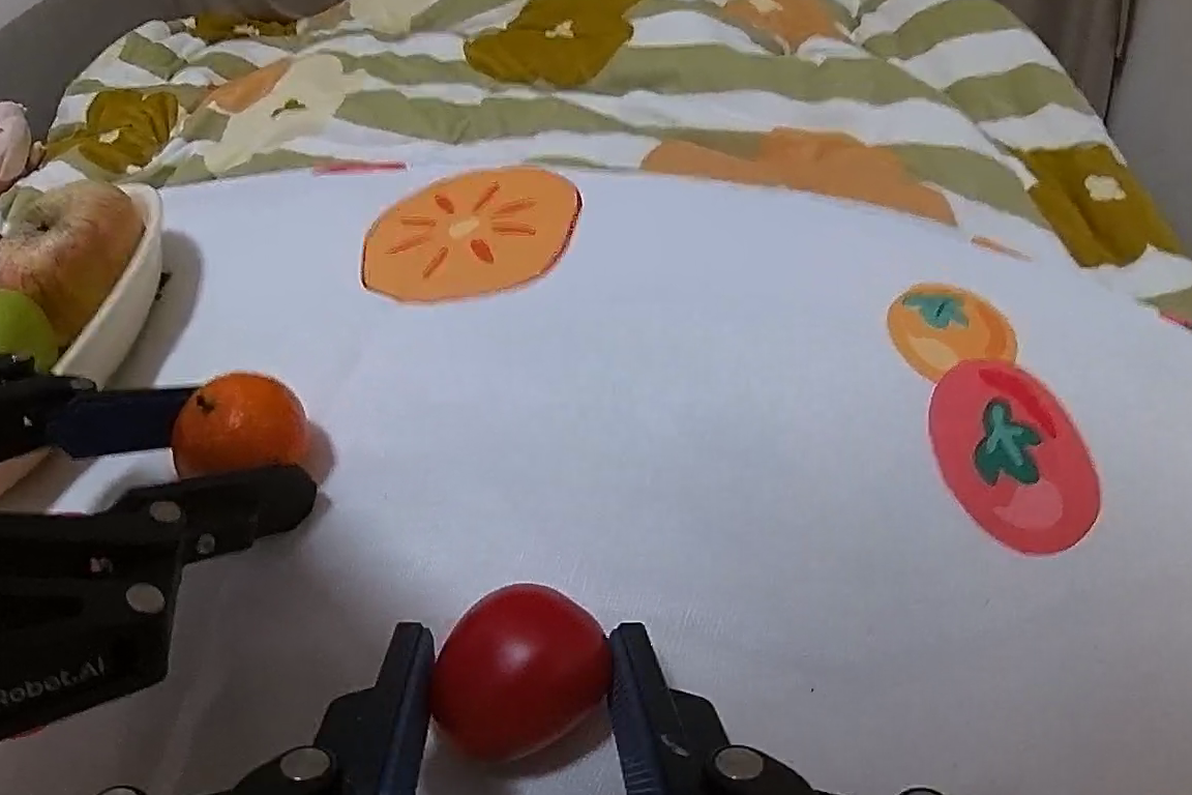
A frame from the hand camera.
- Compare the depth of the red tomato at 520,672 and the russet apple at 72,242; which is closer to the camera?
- I'd say the red tomato.
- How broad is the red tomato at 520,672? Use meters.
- 0.04 m
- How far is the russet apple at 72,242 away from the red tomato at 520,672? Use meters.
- The distance is about 0.23 m.
